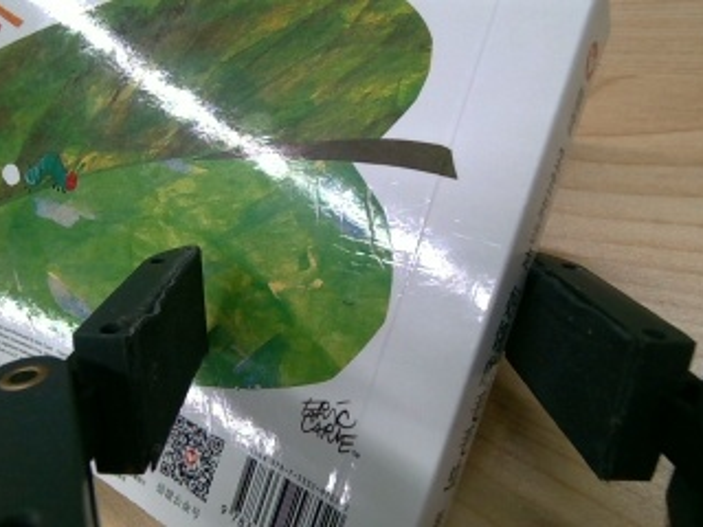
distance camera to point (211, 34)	3.8 in
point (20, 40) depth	4.2 in
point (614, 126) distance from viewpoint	5.7 in
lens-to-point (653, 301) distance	4.5 in
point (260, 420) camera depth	3.3 in
